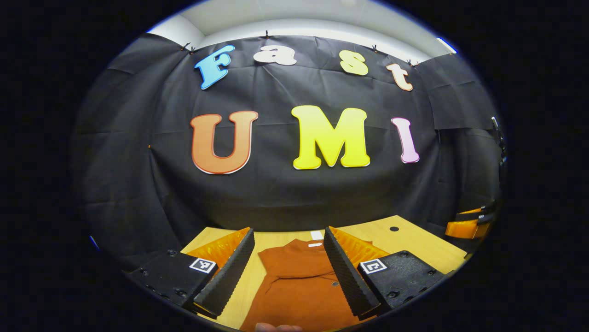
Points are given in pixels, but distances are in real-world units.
What's the spatial distance between the spot at (303, 94) and the spot at (198, 121)? Reply in plain English. Close to 0.503 metres.
Tell me the distance from the viewpoint to the spot at (407, 194). Reply in plain English. The spot at (407, 194) sits about 0.652 metres away.
Give me the range from the camera to the spot at (375, 195). Reply in plain English. Maybe 0.633 metres.
How far does the spot at (368, 127) lie from the point of view of this shot? Reply in plain English. Its depth is about 0.597 metres.
Depth reading at the spot at (215, 73)? Reply in plain English. It's 0.543 metres away.
Estimate the distance between the camera and the spot at (341, 127). Reply in plain English. Roughly 0.583 metres from the viewpoint.
If you stretched a string from the spot at (368, 127) straight to the spot at (407, 194), how long would it be? Reply in plain English. approx 0.503 metres
